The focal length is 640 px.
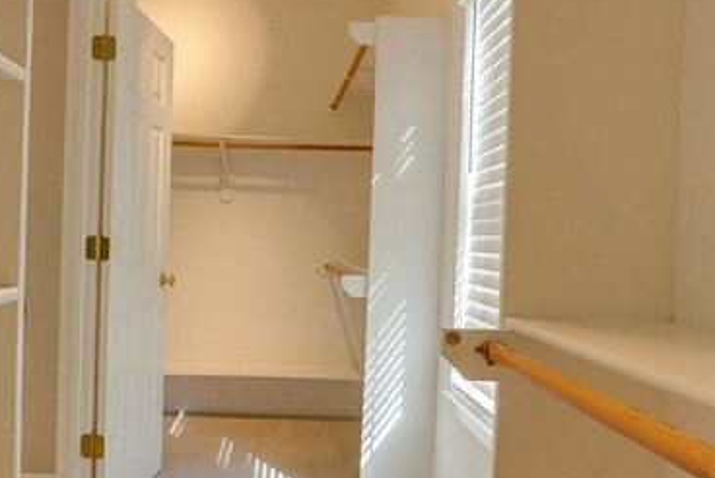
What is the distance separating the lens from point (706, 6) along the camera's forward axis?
46.1 inches

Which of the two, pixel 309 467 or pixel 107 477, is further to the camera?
pixel 309 467

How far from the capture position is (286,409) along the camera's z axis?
3880mm

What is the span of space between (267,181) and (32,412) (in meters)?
1.94

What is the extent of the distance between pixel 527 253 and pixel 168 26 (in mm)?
3318

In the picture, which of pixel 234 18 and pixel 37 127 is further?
pixel 234 18

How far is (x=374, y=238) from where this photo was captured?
249 cm

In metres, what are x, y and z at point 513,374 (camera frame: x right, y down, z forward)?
(0.27, 0.24, 1.16)

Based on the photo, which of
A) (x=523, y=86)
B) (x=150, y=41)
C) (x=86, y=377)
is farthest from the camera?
(x=150, y=41)

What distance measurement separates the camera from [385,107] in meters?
2.51

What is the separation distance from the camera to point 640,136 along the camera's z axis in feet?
3.95

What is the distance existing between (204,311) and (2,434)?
2819 millimetres

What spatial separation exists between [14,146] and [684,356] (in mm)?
1085

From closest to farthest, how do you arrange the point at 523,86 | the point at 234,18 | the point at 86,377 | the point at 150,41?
the point at 523,86 → the point at 86,377 → the point at 150,41 → the point at 234,18

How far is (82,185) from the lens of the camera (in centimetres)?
221

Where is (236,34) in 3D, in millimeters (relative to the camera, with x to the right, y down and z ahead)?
(-759, -1266, 3900)

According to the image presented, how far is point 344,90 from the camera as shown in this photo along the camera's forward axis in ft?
11.8

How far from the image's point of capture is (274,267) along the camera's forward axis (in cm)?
393

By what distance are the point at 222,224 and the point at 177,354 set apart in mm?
851

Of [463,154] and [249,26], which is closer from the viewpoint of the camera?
[463,154]

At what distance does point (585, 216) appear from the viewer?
3.90 feet

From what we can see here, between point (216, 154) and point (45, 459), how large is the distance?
2017mm

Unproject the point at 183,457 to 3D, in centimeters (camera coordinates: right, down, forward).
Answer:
(-86, 108, 306)
